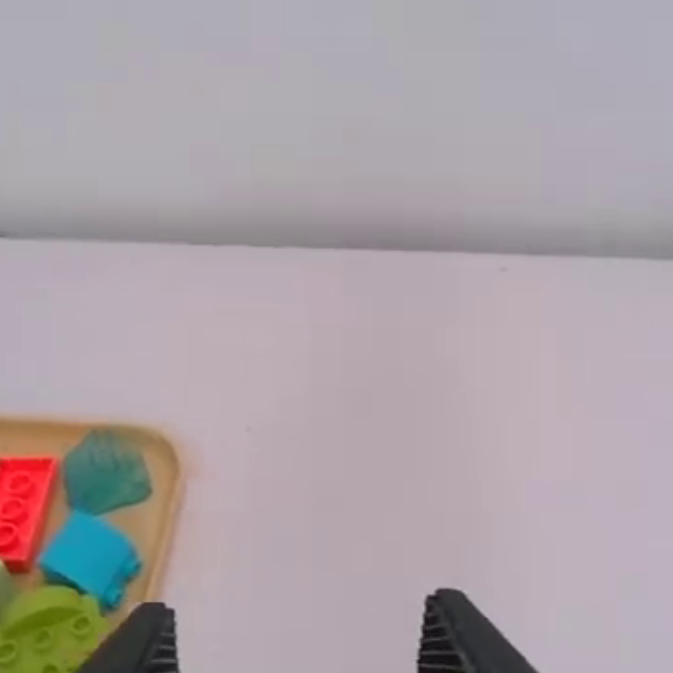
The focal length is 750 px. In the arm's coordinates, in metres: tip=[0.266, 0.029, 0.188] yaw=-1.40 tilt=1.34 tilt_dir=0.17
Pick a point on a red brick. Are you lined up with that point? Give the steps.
Red brick: pixel (16, 511)
Going straight down, the gripper lands: below the picture
Gap right in the picture ≈ -0.148 m
Gap up in the picture ≈ 0.191 m
Picture right, in the arm's axes = (cos(yaw), sin(yaw)) = (cos(-1.40), sin(-1.40)) = (0.170, -0.985)
Picture up, in the arm's axes = (-sin(yaw), cos(yaw)) = (0.985, 0.170)
Move = gap right × picture right + gap up × picture up = -0.148 × (0.170, -0.985) + 0.191 × (0.985, 0.170) = (0.163, 0.178) m
New position = tip + move = (0.266, 0.029) + (0.163, 0.178) = (0.429, 0.207) m
Length of the move = √(0.163² + 0.178²) = 0.241 m
Lined up (within 0.02 m)? 0.241 ≥ 0.02, so no
